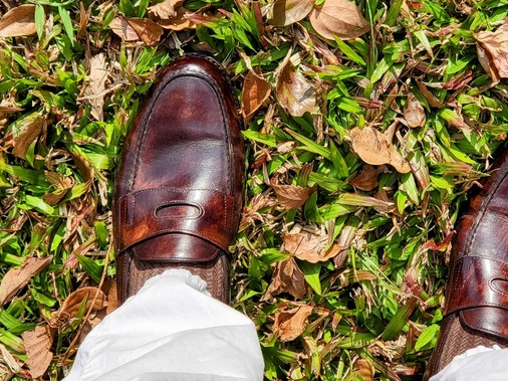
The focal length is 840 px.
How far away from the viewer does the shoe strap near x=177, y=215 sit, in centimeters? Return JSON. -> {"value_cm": 70.7}
